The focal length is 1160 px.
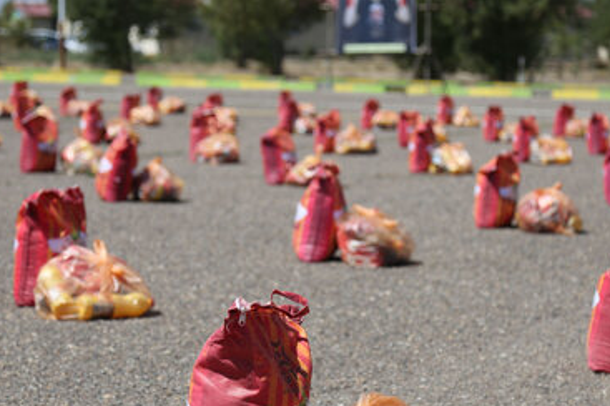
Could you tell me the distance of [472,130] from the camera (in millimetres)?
22743

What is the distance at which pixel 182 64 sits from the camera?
195ft

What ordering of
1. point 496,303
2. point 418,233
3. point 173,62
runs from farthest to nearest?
point 173,62 > point 418,233 > point 496,303

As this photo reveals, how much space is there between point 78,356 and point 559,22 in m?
40.0

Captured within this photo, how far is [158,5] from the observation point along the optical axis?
58429 millimetres

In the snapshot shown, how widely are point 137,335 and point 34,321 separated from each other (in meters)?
0.76

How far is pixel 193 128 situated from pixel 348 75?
3398 cm

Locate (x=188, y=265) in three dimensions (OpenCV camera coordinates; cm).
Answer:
(-96, 51, 957)

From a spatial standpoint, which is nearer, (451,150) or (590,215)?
(590,215)

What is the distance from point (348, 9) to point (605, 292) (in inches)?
1092

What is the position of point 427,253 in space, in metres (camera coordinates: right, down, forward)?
(1.08, 0.45, 10.16)

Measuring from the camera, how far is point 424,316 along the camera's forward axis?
25.8 ft

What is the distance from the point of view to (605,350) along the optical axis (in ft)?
21.2

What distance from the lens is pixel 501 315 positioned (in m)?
7.93

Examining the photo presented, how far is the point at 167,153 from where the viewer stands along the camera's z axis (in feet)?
60.3

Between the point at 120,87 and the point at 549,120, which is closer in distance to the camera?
the point at 549,120

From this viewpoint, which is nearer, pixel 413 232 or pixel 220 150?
pixel 413 232

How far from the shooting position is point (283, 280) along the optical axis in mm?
9000

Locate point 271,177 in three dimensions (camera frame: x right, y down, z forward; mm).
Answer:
(-416, -323, 14541)

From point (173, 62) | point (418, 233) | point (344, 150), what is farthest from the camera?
point (173, 62)

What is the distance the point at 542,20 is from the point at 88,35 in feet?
66.8

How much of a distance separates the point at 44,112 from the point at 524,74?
31.6m

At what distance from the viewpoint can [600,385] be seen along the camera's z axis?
6245mm
